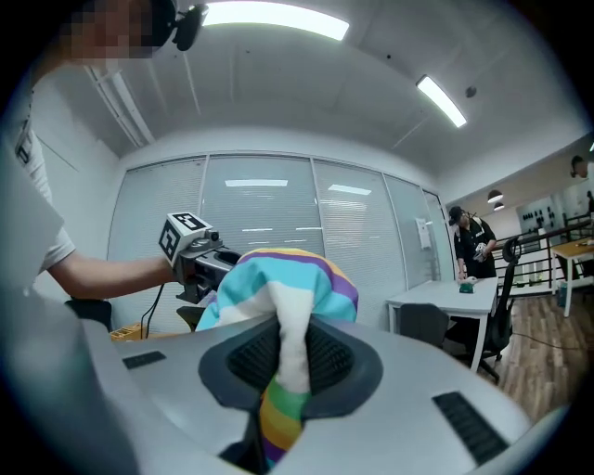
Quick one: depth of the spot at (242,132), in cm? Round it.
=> 126 cm
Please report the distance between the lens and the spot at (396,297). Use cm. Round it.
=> 132 cm
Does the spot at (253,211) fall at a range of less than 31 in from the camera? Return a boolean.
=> False
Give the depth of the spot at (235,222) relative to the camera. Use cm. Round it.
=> 109 cm
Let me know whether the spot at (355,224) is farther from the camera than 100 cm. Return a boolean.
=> True
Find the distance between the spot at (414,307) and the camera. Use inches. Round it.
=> 33 in
